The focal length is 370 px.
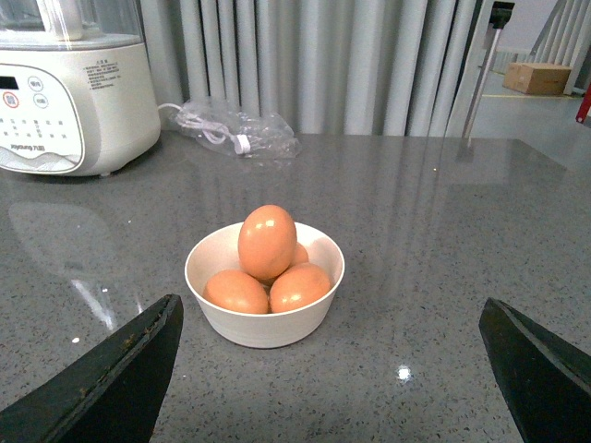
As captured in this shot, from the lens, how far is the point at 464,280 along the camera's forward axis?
0.34 metres

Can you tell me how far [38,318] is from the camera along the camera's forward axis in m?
0.28

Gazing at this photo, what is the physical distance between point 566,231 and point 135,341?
1.566ft

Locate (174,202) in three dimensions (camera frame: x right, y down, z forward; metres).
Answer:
(-0.152, -0.030, 0.462)

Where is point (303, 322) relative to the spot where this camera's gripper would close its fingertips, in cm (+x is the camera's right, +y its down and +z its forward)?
(-0.3, 4.3, 14.8)

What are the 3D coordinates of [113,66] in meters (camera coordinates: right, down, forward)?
(-0.232, -0.203, 0.463)

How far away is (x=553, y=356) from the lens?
0.248ft

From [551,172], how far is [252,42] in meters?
0.53

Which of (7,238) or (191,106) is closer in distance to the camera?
(7,238)

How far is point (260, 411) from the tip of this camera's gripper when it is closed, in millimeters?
155

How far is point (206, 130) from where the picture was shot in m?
0.65

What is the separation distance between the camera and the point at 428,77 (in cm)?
66.7

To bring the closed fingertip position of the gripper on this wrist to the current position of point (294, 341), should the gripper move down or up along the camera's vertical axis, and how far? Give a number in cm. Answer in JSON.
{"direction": "down", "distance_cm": 6.0}

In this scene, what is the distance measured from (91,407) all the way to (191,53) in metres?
0.69

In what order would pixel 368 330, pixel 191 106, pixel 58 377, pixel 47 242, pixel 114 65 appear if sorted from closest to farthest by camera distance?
1. pixel 58 377
2. pixel 368 330
3. pixel 47 242
4. pixel 114 65
5. pixel 191 106

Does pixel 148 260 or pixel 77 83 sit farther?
pixel 77 83

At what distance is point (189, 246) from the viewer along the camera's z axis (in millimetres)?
375

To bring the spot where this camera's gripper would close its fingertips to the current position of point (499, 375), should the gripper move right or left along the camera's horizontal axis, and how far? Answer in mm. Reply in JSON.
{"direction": "right", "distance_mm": 44}

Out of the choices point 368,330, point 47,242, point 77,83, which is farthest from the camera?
point 77,83

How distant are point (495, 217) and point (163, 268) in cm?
37.9

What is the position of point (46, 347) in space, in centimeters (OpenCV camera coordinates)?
(-17.9, 8.7, 26.1)

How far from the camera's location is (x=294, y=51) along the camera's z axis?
670 millimetres

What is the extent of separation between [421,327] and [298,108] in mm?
550

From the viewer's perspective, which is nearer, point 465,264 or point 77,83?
point 465,264

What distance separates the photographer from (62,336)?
0.888 ft

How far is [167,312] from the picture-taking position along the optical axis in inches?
3.55

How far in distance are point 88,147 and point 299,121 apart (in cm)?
40.2
